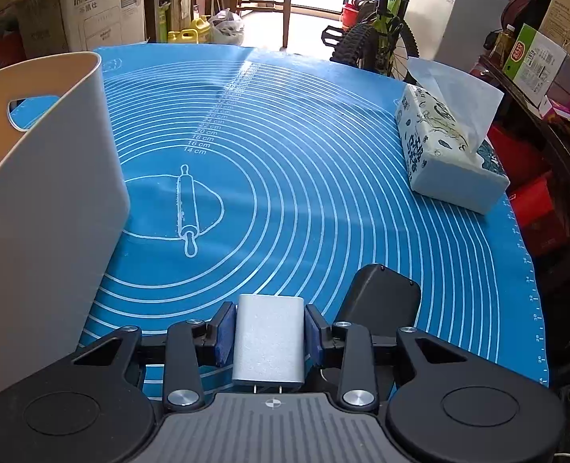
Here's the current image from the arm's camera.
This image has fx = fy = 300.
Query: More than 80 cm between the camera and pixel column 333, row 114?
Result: No.
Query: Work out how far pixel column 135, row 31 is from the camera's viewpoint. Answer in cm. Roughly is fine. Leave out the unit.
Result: 82
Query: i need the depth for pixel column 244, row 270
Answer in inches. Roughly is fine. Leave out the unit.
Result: 7
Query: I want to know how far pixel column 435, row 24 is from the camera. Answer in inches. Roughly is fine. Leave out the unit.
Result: 39
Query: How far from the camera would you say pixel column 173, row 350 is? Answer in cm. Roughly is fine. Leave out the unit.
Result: 7
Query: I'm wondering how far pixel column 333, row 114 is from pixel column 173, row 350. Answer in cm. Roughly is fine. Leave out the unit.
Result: 30
